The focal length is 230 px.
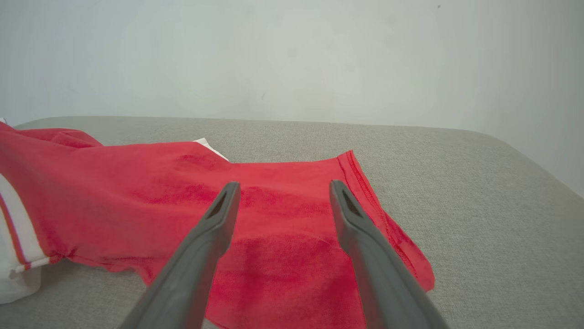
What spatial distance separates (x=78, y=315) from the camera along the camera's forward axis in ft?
0.507

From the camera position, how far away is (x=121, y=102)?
0.650 m

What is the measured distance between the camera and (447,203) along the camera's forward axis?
241mm

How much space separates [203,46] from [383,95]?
472 millimetres

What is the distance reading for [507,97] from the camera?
0.542 metres

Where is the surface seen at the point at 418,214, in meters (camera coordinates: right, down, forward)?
(0.130, 0.034, 0.227)

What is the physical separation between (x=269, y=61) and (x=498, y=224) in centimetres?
55.0

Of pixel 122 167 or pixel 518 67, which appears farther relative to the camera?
pixel 518 67

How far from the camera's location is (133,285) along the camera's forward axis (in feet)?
0.563

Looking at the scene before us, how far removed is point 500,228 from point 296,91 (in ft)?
1.676

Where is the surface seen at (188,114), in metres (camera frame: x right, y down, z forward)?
(-0.306, -0.197, 0.653)

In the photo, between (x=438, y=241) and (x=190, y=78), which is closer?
(x=438, y=241)

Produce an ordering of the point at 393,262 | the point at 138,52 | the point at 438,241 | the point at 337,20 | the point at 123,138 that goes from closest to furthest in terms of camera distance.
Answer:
the point at 393,262 → the point at 438,241 → the point at 123,138 → the point at 337,20 → the point at 138,52

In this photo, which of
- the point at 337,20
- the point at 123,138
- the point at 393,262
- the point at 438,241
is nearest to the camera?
the point at 393,262

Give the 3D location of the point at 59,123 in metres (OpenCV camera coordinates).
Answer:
(-0.451, -0.113, 0.410)

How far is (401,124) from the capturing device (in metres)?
0.612

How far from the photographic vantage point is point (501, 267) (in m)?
0.182

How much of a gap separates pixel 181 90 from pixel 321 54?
1.285 ft

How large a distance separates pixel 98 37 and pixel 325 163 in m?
0.700

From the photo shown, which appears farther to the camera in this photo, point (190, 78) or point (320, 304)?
point (190, 78)

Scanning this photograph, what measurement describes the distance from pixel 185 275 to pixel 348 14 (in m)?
0.598

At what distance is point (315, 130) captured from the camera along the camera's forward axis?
0.396 meters

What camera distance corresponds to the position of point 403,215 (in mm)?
224
